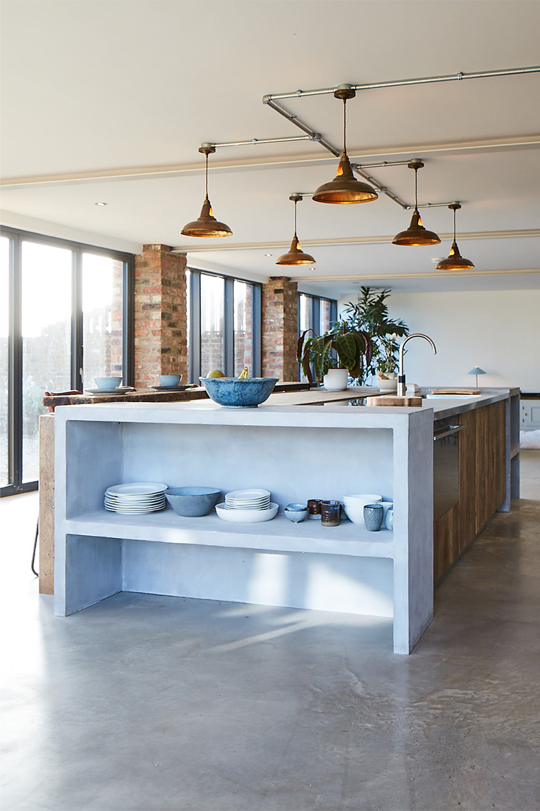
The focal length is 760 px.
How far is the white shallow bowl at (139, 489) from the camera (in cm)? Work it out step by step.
Endpoints: (105, 491), (167, 486)
Actual span ~ 27.2 cm
Apparent span = sqrt((167 - 105)**2 + (491 - 486)**2) = 62 px
Depth = focal length * actual span / apparent span = 760 * 27.2 / 62 = 333.4 cm
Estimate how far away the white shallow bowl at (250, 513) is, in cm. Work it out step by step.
Endpoints: (216, 512), (278, 512)
Actual span ~ 24.5 cm
Apparent span = 278 - 216 = 62 px
Depth = focal length * actual span / apparent span = 760 * 24.5 / 62 = 300.3 cm
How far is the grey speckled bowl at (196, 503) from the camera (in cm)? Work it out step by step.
Endpoints: (164, 492), (220, 492)
Actual span ~ 23.2 cm
Apparent span = 220 - 164 = 56 px
Depth = focal length * actual span / apparent span = 760 * 23.2 / 56 = 314.9 cm
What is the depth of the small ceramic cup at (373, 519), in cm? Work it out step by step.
Endpoints: (373, 503), (373, 531)
Actual span ~ 10.4 cm
Apparent span = 531 - 503 = 28 px
Depth = focal length * actual span / apparent span = 760 * 10.4 / 28 = 282.3 cm
